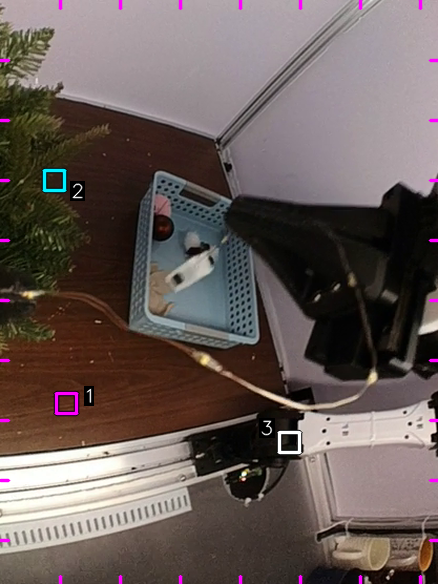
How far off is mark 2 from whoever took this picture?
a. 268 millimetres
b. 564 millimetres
b
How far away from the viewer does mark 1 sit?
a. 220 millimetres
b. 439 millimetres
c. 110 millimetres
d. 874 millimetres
b
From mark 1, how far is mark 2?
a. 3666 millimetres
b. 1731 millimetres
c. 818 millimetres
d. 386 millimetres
d
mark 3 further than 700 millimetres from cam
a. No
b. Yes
a
